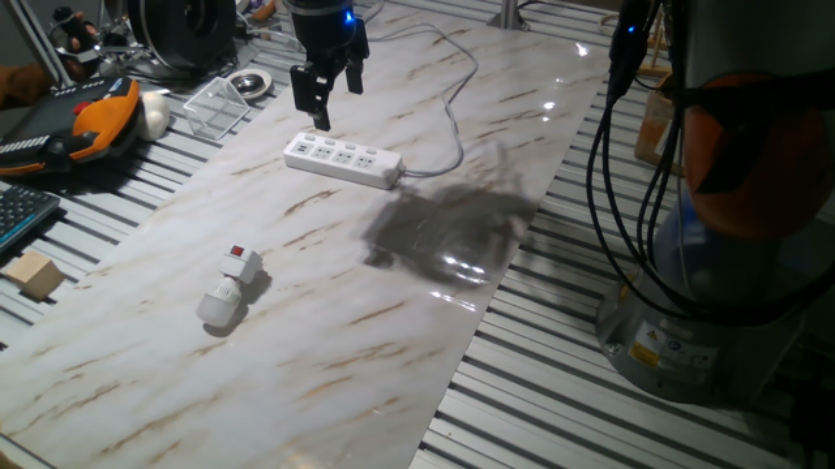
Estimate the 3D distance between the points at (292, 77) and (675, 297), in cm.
52.0
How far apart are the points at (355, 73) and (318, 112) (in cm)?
9.6
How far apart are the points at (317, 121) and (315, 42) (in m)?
0.109
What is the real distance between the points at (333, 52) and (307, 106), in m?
0.076
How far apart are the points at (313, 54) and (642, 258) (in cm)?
46.9
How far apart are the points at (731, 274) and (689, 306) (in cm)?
5.6
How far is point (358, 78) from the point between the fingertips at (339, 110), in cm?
5.1
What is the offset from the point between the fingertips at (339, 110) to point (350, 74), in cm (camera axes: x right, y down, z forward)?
1.4, -5.1, 0.4
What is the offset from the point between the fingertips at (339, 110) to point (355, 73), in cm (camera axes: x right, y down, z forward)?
2.2, -5.1, -0.2
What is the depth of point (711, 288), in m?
0.653
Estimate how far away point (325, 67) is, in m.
0.759
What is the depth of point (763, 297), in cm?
65.3
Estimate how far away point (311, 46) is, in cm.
73.3
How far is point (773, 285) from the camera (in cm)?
65.3
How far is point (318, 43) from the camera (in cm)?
72.7
